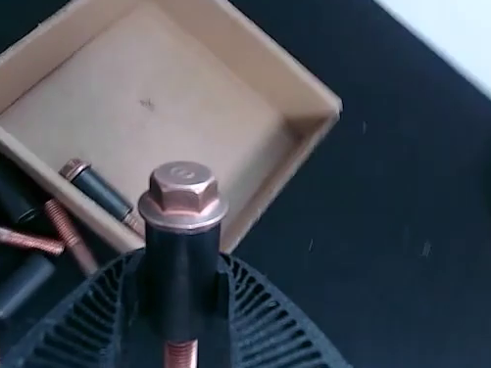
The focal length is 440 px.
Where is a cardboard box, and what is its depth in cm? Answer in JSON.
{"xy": [150, 73], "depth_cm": 30.0}
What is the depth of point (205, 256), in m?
0.115
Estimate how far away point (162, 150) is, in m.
0.285
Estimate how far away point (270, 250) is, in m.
0.290
